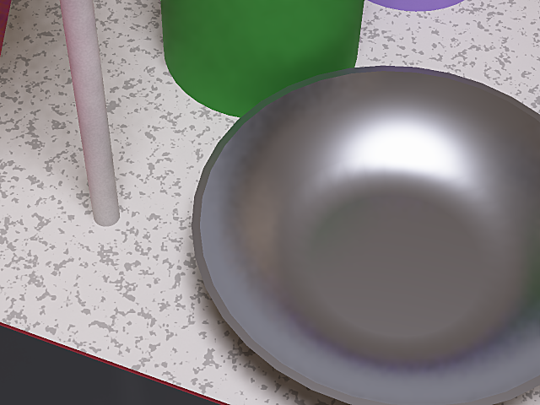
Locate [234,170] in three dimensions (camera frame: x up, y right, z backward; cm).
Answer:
(1.2, -1.3, -44.6)

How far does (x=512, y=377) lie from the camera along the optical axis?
398 millimetres

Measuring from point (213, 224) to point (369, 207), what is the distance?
67 mm

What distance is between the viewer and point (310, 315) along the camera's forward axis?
0.430m

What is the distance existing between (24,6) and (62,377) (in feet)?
0.638

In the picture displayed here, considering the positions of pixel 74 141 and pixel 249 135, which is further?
pixel 74 141

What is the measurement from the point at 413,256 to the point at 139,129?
0.126 metres

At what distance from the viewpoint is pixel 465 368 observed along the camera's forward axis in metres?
0.413

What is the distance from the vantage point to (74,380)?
40.7cm

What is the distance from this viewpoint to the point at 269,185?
0.455 metres

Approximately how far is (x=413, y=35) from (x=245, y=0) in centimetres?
11.3

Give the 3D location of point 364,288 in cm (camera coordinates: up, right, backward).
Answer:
(-3.2, 3.5, -43.7)

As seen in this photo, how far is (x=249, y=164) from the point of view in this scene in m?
0.451

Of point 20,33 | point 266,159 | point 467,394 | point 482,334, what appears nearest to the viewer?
point 467,394

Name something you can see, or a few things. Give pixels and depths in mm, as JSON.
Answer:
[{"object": "bowl", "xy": [380, 236], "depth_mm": 452}]

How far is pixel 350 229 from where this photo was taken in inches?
17.86

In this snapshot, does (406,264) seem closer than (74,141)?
Yes

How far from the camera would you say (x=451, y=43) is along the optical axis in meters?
0.521
